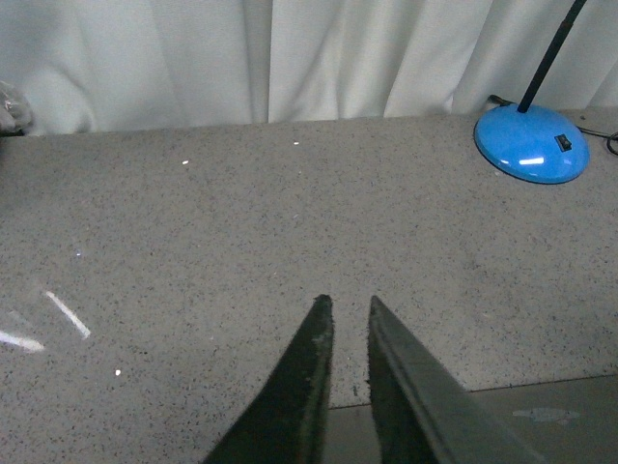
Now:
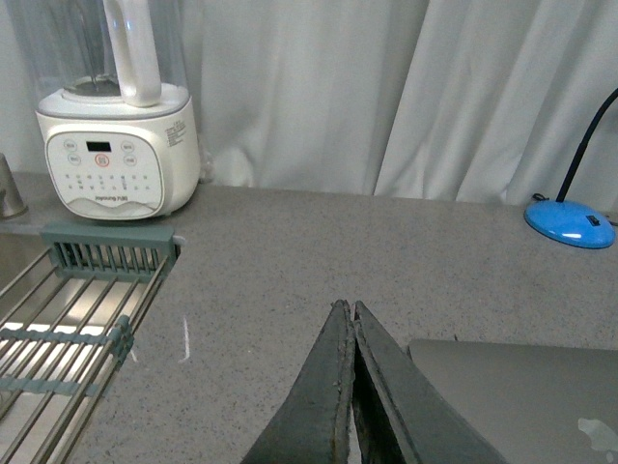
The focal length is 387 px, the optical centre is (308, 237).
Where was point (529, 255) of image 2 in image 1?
[473, 210]
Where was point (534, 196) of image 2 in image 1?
[491, 98]
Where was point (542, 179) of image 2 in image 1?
[503, 74]
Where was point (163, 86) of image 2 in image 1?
out of view
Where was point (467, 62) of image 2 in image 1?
out of view
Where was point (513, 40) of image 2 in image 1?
out of view
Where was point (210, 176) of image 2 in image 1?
[24, 118]
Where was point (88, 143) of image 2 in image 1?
out of view
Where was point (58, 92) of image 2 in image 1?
out of view
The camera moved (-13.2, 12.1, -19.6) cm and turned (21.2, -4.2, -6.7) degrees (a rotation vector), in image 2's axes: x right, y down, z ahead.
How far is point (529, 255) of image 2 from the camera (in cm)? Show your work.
Same point in image 1: (473, 210)
Lens distortion: small
With the camera's turn undone = (473, 210) rotated by (-21.2, 4.2, 6.7) degrees = (512, 382)
Shift in y = 382 - 255 = 127 px
Pixels from centre = 382 - 237 = 145 px
Depth = (focal length * move down - pixels from centre * move ahead) / shift = (387 * 12.1 - 145 * (-19.6)) / 127 = (4682.7 - (-2842)) / 127 = 7524.7 / 127 = 59.2 cm
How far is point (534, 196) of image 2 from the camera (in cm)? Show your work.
Same point in image 1: (491, 98)
Lens distortion: small
With the camera's turn undone = (491, 98) rotated by (-21.2, 4.2, 6.7) degrees = (523, 267)
Shift in y = 267 - 196 = 71 px
Pixels from centre = 267 - 237 = 30 px
Depth = (focal length * move down - pixels from centre * move ahead) / shift = (387 * 12.1 - 30 * (-19.6)) / 71 = (4682.7 - (-588)) / 71 = 5270.7 / 71 = 74.2 cm
